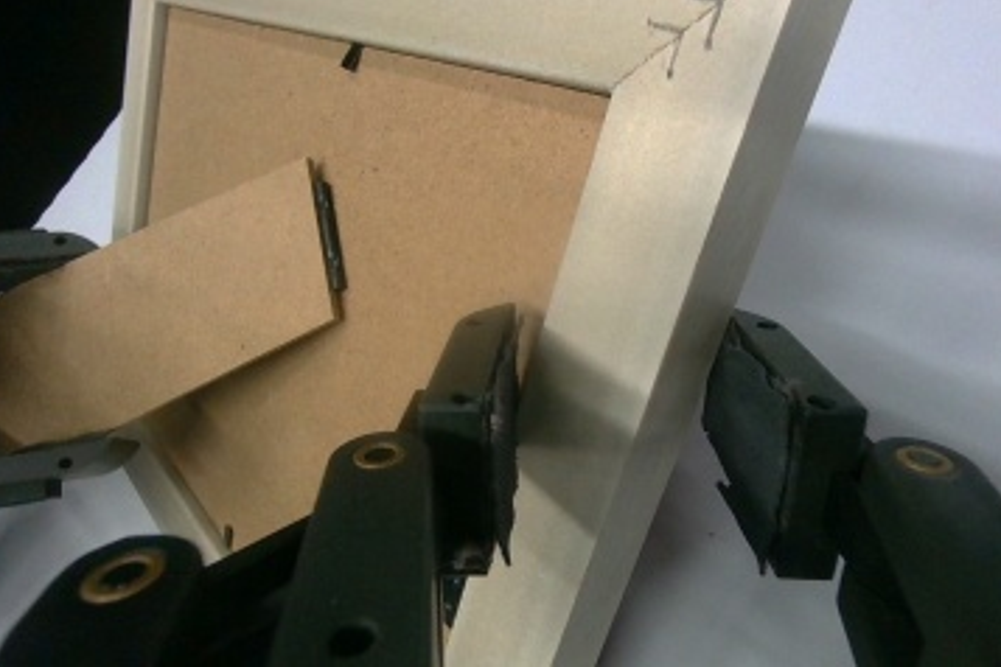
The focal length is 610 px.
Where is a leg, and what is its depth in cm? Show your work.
Location: (141, 315)
Opposite edges: (117, 243), (186, 393)
Size in pixels = sqrt((186 - 117)**2 + (393 - 243)**2) = 165 px
Physical size ~ 4.8 cm
Depth = focal length * physical size / size in pixels = 610 * 4.8 / 165 = 17.7 cm
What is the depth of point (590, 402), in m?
0.093
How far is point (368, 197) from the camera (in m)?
0.144
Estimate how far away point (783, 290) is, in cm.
16.6
